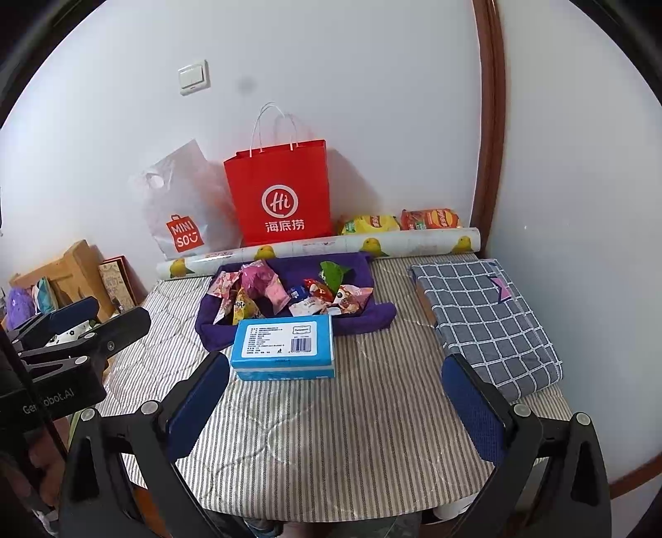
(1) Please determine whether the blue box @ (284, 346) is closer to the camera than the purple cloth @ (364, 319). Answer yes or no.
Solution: Yes
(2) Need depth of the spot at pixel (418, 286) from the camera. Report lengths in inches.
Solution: Around 20in
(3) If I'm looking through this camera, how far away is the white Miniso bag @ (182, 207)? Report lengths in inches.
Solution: Around 20in
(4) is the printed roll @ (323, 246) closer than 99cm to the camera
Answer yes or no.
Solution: Yes
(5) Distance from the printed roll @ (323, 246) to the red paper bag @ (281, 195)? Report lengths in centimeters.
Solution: Around 15cm
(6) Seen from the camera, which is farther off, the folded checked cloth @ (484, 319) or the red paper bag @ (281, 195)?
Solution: The red paper bag
